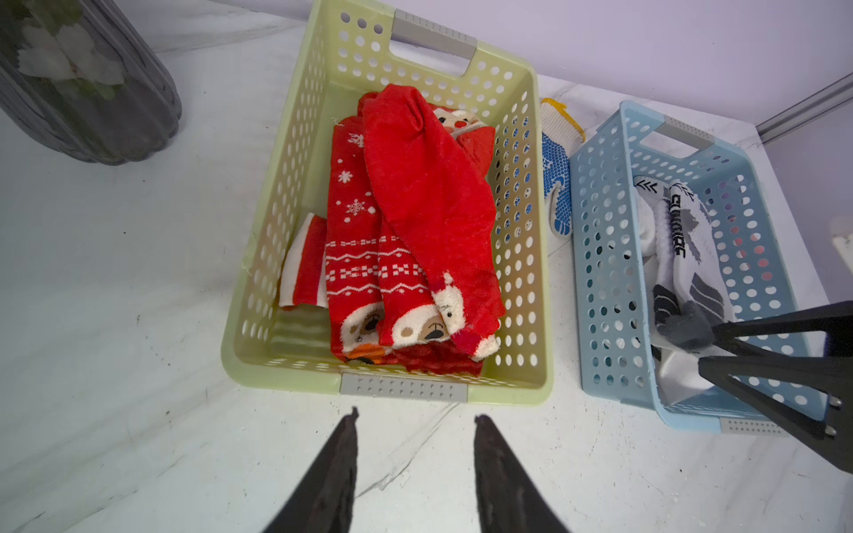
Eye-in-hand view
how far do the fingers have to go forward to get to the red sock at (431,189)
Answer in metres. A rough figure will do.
Looks like 0.18 m.
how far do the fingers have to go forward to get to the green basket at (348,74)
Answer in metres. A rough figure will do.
Looks like 0.30 m.
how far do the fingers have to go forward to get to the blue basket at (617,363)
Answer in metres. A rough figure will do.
Looks like 0.14 m.
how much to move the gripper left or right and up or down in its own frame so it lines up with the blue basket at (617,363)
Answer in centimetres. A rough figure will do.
Go 18 cm right and 11 cm down.
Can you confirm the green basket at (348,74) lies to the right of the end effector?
no
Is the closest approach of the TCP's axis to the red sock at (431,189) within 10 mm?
no
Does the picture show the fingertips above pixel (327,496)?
Yes.
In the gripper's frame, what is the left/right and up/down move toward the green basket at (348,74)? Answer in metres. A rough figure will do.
Go 0.07 m left and 0.11 m up.
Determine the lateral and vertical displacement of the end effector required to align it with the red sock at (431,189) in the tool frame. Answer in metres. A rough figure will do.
Move the gripper 0.01 m right and 0.03 m up.
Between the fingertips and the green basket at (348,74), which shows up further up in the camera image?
In the camera image, the green basket at (348,74) appears further up.
